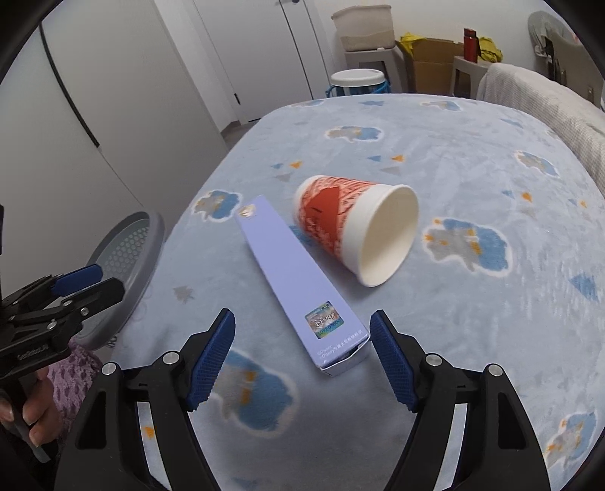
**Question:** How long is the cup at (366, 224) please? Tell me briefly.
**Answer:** 9.0cm, roughly.

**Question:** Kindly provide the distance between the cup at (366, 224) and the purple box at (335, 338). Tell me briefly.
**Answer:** About 6.2cm apart.

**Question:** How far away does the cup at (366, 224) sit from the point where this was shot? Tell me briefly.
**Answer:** Around 12.2cm.

